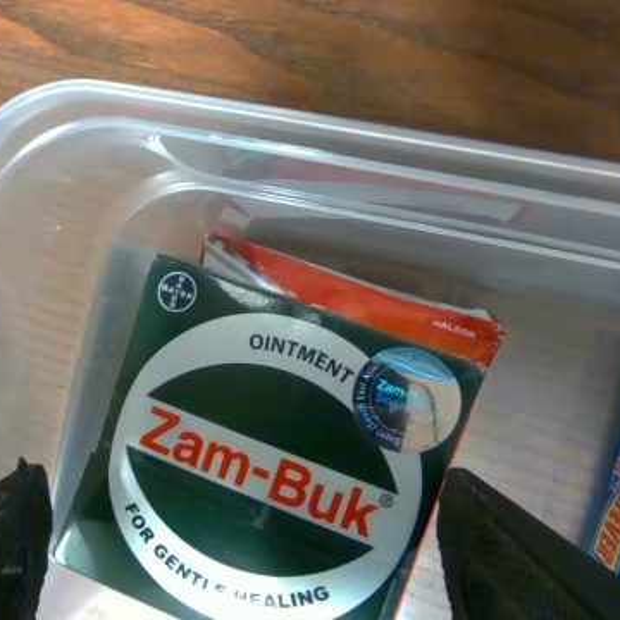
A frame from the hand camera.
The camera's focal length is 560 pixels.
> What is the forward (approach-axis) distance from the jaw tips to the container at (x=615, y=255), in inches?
I'd say 2.6 inches.
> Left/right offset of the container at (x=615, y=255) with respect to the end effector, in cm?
Looks like 9.6 centimeters to the right.
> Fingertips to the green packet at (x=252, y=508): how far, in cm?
I estimate 0.4 centimeters.
